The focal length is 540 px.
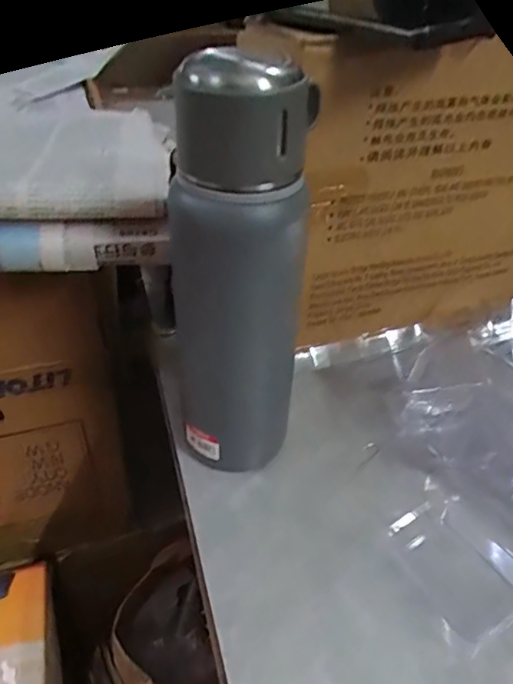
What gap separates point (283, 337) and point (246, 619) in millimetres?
178

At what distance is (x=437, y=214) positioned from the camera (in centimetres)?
47.1

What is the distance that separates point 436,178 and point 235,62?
24.3 cm

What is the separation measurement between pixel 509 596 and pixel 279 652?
148mm

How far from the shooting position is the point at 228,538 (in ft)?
1.240

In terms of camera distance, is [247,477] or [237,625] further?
[247,477]

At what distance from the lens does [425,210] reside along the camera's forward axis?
0.465m

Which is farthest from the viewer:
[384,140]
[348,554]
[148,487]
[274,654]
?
[148,487]

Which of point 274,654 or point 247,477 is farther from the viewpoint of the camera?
point 247,477

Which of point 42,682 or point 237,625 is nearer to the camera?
point 237,625

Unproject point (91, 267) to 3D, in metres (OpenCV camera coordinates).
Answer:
(-0.120, -0.055, 0.397)

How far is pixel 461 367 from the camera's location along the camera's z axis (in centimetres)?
43.7

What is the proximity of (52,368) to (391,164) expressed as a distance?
36.4 centimetres

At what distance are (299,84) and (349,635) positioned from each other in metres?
0.310

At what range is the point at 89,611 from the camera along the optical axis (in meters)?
0.758

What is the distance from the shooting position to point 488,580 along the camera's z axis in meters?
0.349

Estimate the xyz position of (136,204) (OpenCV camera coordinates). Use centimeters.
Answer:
(-8.2, -9.3, 37.1)

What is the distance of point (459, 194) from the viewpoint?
466 mm

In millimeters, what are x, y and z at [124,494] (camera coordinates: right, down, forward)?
(-169, 194, 695)

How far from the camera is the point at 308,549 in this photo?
1.233 ft

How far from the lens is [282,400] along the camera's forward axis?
15.89 inches

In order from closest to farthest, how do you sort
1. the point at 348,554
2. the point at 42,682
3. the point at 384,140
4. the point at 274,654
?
the point at 274,654, the point at 348,554, the point at 384,140, the point at 42,682

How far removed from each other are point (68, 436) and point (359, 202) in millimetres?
397
